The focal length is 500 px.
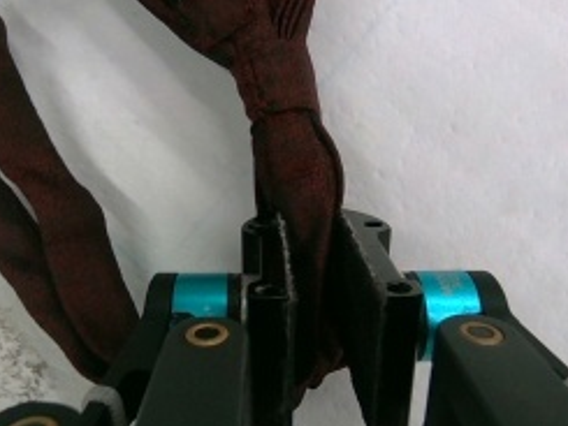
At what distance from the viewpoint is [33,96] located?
0.129 metres

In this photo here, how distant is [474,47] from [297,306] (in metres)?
0.083

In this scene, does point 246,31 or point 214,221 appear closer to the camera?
point 246,31

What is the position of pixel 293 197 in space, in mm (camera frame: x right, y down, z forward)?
(1, -2, 86)

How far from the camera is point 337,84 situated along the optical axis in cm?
12.8

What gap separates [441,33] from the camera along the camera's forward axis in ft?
0.425

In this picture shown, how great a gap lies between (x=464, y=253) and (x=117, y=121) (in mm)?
91

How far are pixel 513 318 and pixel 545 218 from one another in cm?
5.2

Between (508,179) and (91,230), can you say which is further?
(508,179)

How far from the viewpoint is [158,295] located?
0.271 feet

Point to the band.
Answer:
(295, 156)

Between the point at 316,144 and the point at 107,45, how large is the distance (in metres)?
0.076

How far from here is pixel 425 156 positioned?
0.405 feet

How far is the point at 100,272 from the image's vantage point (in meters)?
0.095

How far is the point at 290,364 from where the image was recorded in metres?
0.077

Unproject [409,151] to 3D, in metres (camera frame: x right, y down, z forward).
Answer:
(0.030, -0.015, 0.124)

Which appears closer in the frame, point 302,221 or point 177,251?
point 302,221

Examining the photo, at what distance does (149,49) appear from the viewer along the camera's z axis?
0.131m
